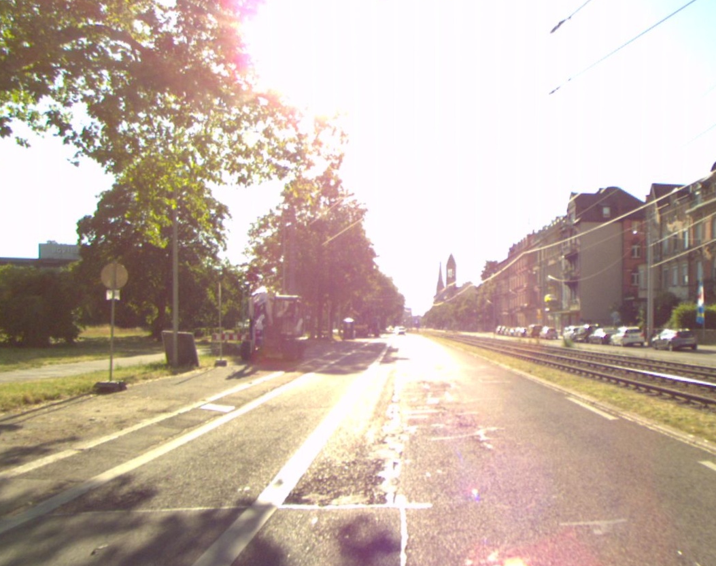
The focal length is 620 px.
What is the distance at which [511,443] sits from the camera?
8.20 metres

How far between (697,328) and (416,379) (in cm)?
3866

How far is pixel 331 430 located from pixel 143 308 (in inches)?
1719

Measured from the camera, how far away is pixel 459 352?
30205 millimetres

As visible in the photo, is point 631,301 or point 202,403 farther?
point 631,301

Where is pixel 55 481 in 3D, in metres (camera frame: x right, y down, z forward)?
(-3.34, 2.26, 7.18)

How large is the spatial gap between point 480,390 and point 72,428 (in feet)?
28.0

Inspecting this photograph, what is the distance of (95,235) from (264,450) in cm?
4590

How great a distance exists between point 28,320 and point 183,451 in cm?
3162

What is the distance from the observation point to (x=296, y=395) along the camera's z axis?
51.0ft

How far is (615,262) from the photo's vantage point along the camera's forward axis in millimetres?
76923

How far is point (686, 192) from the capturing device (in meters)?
60.5

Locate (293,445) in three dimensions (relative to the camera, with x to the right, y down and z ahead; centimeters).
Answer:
(-88, 235, 888)

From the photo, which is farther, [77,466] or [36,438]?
[36,438]

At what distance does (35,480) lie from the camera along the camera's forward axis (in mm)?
7268

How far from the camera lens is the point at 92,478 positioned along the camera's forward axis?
7.39 metres

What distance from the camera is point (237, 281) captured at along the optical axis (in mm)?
53582

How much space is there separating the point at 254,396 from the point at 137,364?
10225 mm

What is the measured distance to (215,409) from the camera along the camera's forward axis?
13070 millimetres

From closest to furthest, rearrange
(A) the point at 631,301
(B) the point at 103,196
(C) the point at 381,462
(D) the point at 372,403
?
(C) the point at 381,462 → (D) the point at 372,403 → (B) the point at 103,196 → (A) the point at 631,301

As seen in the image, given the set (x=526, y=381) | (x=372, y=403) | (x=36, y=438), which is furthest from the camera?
(x=526, y=381)

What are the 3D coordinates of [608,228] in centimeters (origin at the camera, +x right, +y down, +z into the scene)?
(3252, -687, 7716)
